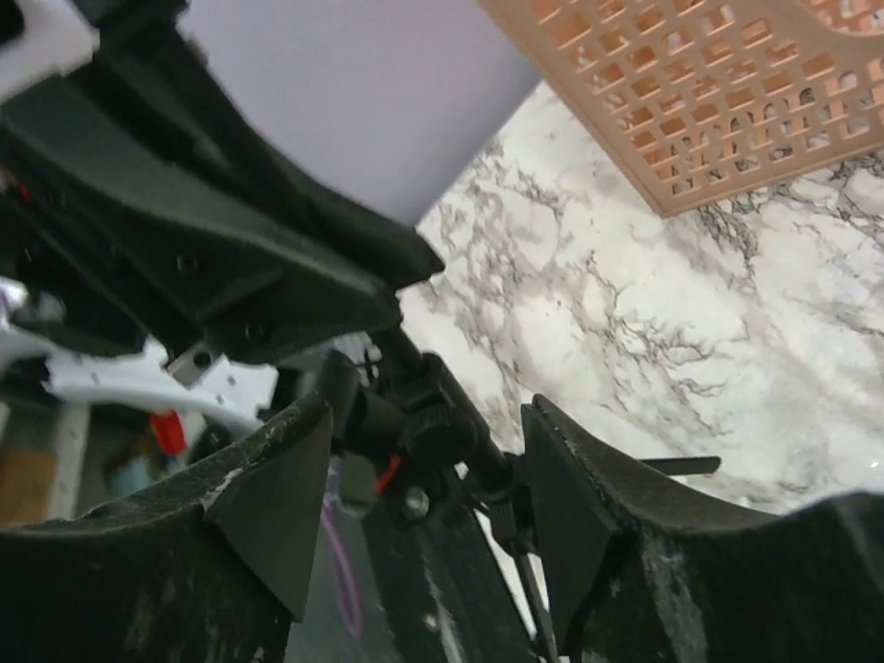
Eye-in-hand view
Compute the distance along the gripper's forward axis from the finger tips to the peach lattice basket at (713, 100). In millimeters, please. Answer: About 244 mm.
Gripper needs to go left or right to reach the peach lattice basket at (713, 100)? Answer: Right.
